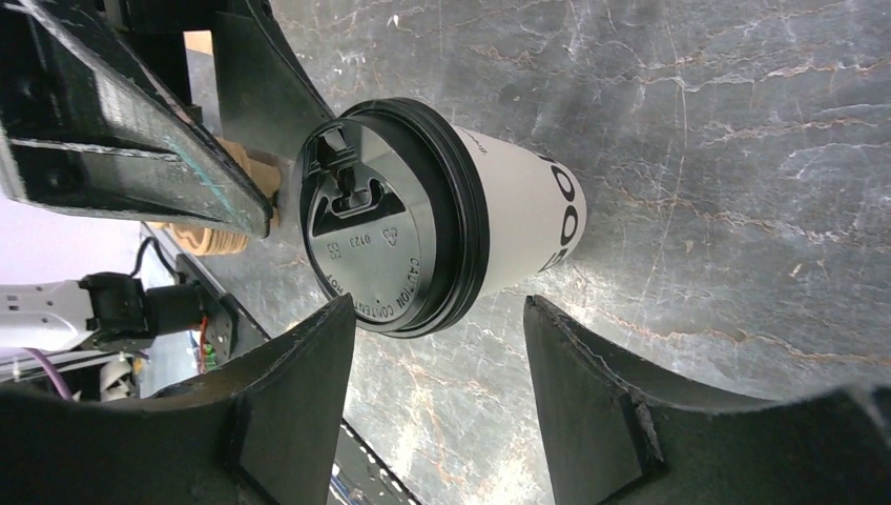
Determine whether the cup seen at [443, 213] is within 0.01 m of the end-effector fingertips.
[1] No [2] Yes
[1] No

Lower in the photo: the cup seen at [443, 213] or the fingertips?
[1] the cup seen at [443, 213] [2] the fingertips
[2] the fingertips

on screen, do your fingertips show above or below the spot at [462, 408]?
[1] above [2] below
[1] above

